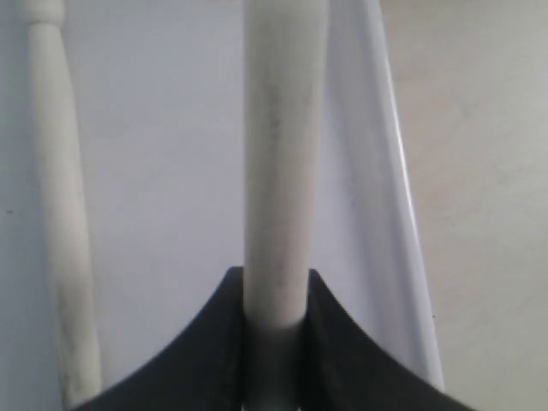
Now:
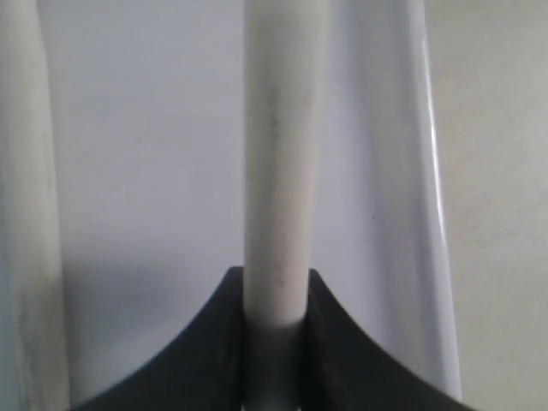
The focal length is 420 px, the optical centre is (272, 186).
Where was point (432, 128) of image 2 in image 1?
[398, 127]
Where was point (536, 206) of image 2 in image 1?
[494, 190]
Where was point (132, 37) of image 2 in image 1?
[140, 67]
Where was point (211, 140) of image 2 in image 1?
[211, 148]
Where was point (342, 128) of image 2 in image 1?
[320, 132]
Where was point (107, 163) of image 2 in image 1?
[125, 173]
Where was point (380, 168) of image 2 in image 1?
[355, 164]
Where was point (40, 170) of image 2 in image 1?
[70, 181]
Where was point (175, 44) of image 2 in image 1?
[176, 71]
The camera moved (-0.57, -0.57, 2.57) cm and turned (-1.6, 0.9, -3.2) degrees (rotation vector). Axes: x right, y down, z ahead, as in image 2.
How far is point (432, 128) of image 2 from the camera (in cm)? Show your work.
Match in image 1: (398, 127)
Lens distortion: small
Without the rotation = (398, 127) rotated by (1.6, -0.9, 3.2) degrees = (395, 122)
Shift in x = 395 − 432 = -37 px
Pixels from centre = 395 − 272 = 123 px
Depth = (focal length × move right − pixels from centre × move ahead) / shift = (420 × (-0.57) − 123 × 2.57) / (-37) = (-239.4 − 316.11) / (-37) = -555.51 / (-37) = 15.0 cm
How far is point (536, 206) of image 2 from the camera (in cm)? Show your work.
Match in image 1: (494, 190)
Lens distortion: small
Without the rotation = (494, 190) rotated by (1.6, -0.9, 3.2) degrees = (485, 190)
Shift in x = 485 − 536 = -51 px
Pixels from centre = 485 − 272 = 213 px
Depth = (focal length × move right − pixels from centre × move ahead) / shift = (420 × (-0.57) − 213 × 2.57) / (-51) = (-239.4 − 547.41) / (-51) = -786.81 / (-51) = 15.4 cm
